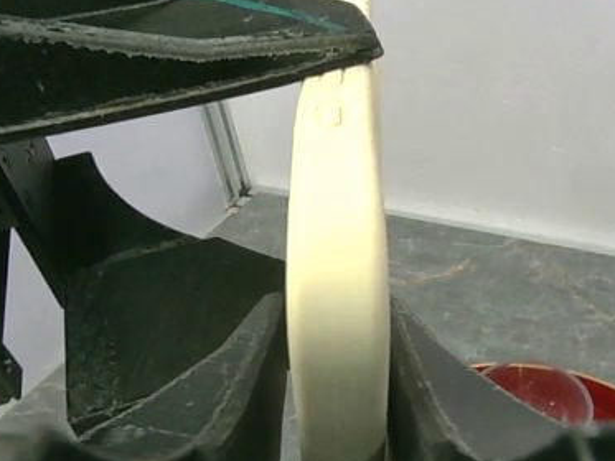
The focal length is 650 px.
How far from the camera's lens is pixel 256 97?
2.902ft

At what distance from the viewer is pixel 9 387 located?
0.148 metres

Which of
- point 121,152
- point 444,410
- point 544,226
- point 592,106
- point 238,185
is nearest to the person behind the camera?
point 444,410

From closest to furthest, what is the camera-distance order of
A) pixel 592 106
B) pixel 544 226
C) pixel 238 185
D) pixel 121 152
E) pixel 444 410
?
pixel 444 410 < pixel 592 106 < pixel 544 226 < pixel 121 152 < pixel 238 185

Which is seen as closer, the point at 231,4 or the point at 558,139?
the point at 231,4

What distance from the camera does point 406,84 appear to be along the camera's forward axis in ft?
2.436

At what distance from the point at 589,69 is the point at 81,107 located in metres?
0.621

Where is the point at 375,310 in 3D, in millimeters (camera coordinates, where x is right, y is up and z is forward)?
(9, -11, 86)

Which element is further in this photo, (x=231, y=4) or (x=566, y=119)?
(x=566, y=119)

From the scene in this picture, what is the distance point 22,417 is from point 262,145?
468 millimetres

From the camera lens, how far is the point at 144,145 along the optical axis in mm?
841

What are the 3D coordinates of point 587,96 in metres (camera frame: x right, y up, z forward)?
(0.283, 0.136, 0.631)

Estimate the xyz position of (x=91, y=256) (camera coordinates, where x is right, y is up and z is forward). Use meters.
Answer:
(-0.061, -0.007, 0.188)

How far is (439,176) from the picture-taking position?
0.788m

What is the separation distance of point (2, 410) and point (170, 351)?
0.591 m

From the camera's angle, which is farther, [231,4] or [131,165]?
[131,165]

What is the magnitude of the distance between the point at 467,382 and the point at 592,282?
0.619 m

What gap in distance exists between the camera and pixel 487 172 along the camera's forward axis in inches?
29.35

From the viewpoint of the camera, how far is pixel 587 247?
0.695 meters

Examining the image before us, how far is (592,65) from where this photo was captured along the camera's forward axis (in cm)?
61.3

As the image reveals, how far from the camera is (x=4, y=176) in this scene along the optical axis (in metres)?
0.165

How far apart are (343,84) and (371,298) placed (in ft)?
0.120

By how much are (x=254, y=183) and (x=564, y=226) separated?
45.9 centimetres
